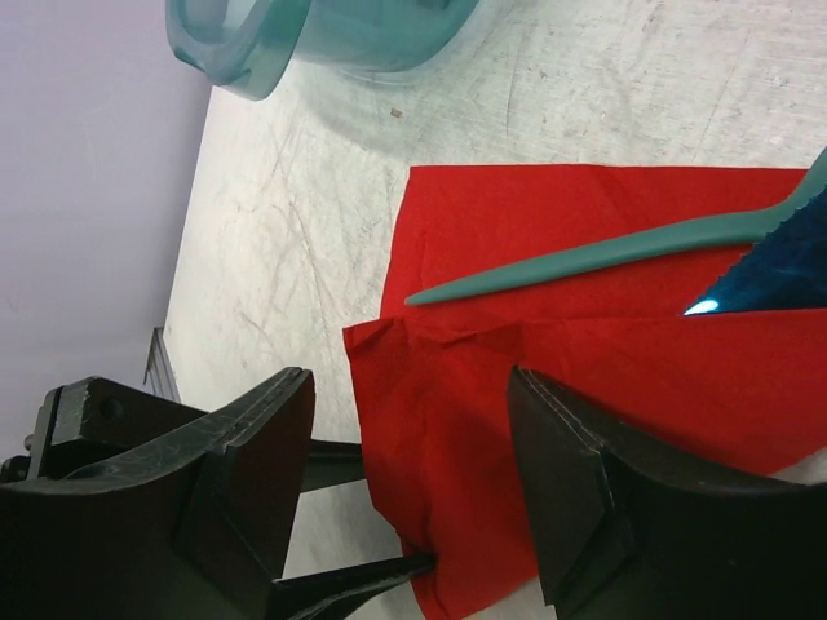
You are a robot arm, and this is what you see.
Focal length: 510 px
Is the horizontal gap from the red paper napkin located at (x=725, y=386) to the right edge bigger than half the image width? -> no
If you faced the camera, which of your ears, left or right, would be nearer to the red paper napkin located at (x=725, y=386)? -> left
